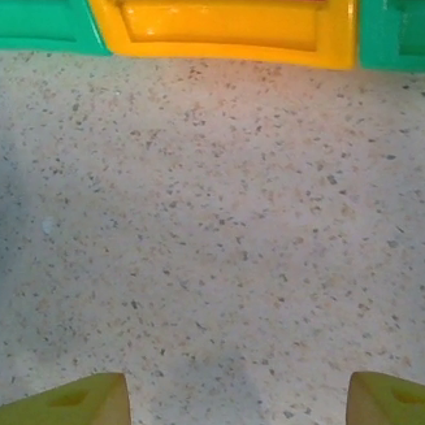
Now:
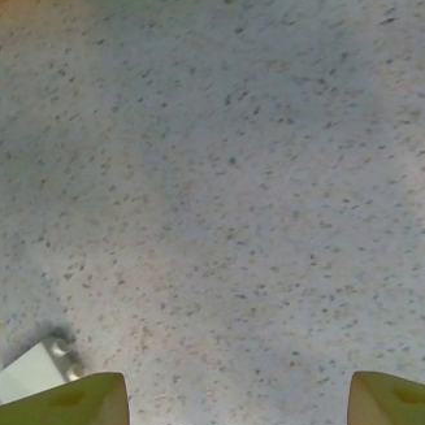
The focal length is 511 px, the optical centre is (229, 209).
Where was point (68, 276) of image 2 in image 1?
[288, 414]
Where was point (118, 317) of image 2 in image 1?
out of view
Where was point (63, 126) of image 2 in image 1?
[319, 243]
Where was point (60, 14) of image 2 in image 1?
[344, 109]
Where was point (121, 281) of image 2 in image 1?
out of view
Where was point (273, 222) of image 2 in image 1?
out of view
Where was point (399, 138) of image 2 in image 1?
out of view
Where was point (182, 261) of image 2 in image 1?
out of view
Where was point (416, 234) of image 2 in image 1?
out of view
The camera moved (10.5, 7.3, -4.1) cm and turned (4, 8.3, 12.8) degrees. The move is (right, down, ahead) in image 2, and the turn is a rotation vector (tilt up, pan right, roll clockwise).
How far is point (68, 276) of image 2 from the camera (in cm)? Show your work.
Match in image 1: (288, 414)
Lens distortion: small
With the camera's turn undone = (288, 414) rotated by (-4, -8.3, -12.8) degrees = (264, 443)
Disparity in x = 264 - 68 = 196 px
Pixels from centre = 264 - 229 = 35 px
Depth = (focal length * move right - pixels from centre * move ahead) / disparity = (511 * 10.5 - 35 * (-4.1)) / 196 = (5365.5 - (-143.5)) / 196 = 5509 / 196 = 28.1 cm
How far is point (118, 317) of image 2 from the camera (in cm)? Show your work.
Match in image 1: out of view, so can't triangulate
Depth by eye: about 27.1 cm
